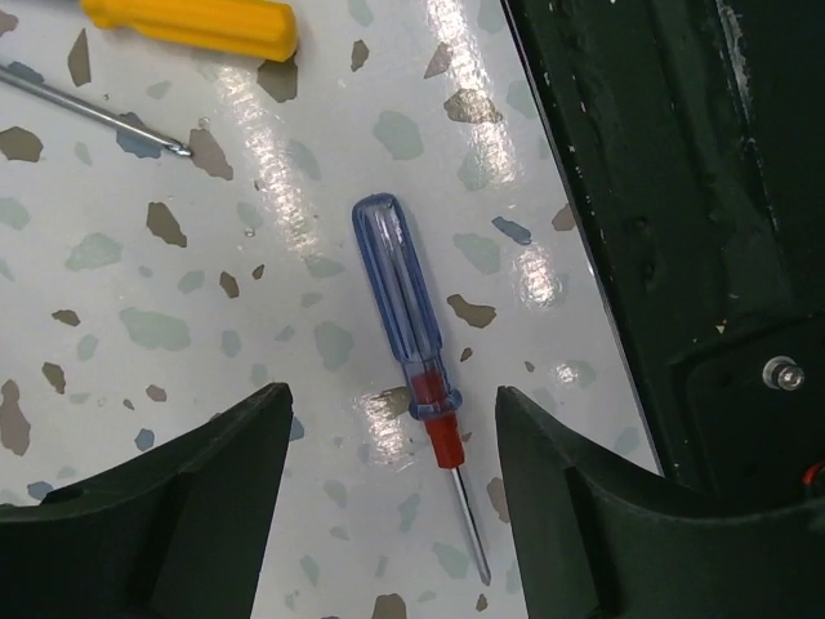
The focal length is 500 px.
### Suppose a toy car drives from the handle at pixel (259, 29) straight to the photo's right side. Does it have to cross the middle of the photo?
yes

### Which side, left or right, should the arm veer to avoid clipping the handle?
right

